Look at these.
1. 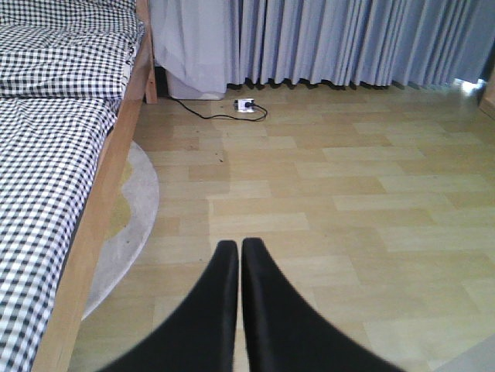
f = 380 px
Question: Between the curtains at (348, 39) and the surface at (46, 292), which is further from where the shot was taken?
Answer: curtains at (348, 39)

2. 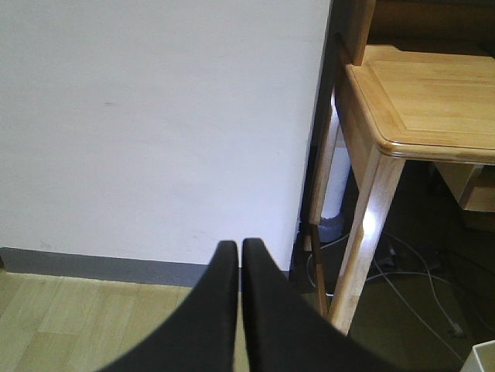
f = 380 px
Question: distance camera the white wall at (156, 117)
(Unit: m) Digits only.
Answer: 0.88

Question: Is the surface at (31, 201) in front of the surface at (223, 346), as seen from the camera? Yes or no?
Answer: No

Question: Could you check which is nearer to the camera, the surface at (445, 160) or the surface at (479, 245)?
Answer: surface at (445, 160)

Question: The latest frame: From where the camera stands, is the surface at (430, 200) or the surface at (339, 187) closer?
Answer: surface at (339, 187)

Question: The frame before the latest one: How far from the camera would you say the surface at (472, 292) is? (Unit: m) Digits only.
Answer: 1.25

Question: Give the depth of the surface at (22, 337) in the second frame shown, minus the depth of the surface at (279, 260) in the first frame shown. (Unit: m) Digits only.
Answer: -0.27

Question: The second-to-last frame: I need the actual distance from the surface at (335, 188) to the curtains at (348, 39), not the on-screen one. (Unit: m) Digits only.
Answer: 1.14

